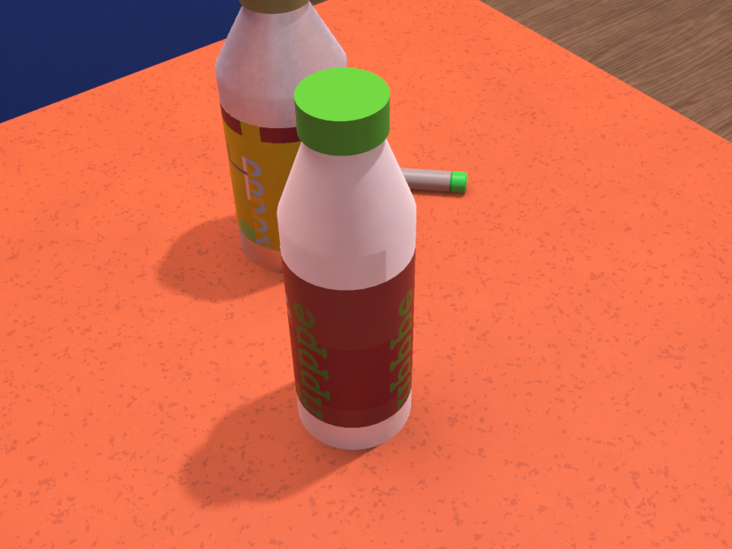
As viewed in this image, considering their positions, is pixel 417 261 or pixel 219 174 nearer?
pixel 417 261

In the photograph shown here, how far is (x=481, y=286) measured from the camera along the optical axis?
45.0cm

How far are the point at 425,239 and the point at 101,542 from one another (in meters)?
0.213

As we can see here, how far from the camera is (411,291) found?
34.1cm

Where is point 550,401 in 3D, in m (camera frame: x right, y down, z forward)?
(0.079, 0.054, 0.399)

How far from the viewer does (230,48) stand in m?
0.392

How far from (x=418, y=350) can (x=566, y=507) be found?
0.098m

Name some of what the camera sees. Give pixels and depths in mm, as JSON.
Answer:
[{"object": "bottle", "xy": [348, 262], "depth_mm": 309}]

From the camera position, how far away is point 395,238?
31.1cm

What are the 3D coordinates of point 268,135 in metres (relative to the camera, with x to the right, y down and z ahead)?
(-0.042, -0.060, 0.400)

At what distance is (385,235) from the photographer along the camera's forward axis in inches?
12.15

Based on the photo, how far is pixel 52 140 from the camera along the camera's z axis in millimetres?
540

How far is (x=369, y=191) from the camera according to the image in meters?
0.300

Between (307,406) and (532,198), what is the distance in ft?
0.618

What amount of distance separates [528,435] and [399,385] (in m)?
0.062

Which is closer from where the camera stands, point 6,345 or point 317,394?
point 317,394

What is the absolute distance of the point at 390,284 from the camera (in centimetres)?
32.4

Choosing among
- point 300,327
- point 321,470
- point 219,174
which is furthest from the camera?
point 219,174
